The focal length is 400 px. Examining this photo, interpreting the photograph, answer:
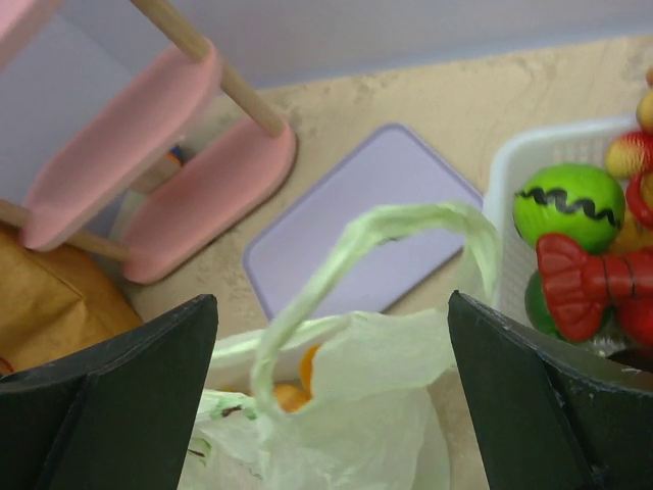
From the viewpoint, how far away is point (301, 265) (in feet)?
1.809

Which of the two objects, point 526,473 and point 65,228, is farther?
point 65,228

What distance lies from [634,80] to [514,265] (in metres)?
0.270

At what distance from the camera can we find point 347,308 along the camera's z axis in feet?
1.622

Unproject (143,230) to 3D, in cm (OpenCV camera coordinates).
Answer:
(-34.3, -3.8, 71.7)

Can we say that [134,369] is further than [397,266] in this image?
No

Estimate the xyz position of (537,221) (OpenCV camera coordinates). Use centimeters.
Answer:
(16.4, -2.4, 32.2)

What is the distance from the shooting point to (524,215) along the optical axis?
33.3cm

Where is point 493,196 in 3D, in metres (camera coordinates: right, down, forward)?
(0.139, -0.048, 0.349)

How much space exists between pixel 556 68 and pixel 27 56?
850 millimetres

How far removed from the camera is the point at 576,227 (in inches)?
11.91

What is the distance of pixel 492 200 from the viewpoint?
1.144 feet

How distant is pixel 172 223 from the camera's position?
0.683m

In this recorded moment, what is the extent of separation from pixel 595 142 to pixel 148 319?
65.8 centimetres

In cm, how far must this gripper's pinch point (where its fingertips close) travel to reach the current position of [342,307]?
35.3

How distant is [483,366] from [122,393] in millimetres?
91

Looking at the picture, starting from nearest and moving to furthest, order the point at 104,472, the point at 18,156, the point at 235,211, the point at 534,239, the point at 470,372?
1. the point at 104,472
2. the point at 470,372
3. the point at 534,239
4. the point at 235,211
5. the point at 18,156

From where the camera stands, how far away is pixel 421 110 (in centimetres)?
55.1

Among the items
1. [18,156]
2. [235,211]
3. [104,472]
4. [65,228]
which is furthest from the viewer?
[18,156]

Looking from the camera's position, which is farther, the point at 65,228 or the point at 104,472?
the point at 65,228

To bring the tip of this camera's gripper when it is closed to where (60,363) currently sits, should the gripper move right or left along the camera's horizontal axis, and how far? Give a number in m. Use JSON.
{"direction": "left", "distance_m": 0.054}

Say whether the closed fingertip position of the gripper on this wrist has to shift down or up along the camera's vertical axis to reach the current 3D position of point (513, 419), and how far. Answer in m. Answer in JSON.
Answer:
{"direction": "down", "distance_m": 0.022}

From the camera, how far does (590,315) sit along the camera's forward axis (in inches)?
11.32

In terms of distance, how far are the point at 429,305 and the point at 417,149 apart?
0.210 m

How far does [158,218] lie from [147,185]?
7.7 centimetres

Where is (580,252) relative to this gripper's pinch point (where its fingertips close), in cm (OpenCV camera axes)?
(18.2, -1.7, 14.3)

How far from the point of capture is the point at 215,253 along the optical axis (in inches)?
25.37
